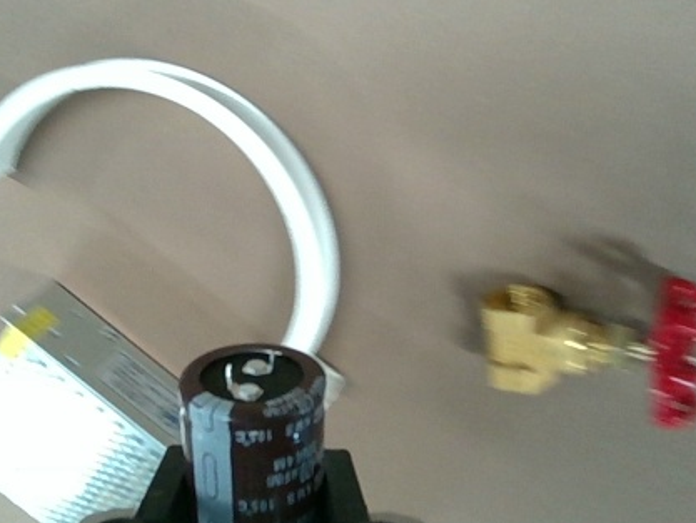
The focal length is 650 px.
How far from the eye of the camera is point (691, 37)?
0.692ft

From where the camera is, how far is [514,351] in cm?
24.2

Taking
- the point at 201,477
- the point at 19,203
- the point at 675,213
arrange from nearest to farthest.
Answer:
the point at 201,477, the point at 675,213, the point at 19,203

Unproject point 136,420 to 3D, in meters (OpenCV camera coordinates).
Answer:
(-0.093, 0.070, 0.277)

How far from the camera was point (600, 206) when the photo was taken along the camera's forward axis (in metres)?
0.237

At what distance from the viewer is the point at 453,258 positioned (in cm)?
25.6

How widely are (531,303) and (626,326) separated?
0.039 metres

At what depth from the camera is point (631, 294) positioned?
0.248 m

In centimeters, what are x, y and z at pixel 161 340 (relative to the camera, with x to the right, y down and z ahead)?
(-8.9, 3.7, 30.1)

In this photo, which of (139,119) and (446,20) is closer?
(446,20)

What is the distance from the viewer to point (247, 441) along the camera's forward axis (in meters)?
0.123

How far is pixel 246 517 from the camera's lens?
0.128 meters

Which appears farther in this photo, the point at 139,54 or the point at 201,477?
the point at 139,54

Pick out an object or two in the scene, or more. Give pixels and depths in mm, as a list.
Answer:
- white curved bracket [266, 151]: 229 mm
- electrolytic capacitor [252, 465]: 124 mm

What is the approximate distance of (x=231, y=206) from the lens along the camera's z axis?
0.266m

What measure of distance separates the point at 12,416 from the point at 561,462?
24.8cm

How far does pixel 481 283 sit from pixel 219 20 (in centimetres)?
14.1

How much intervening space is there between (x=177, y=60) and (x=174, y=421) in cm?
15.8
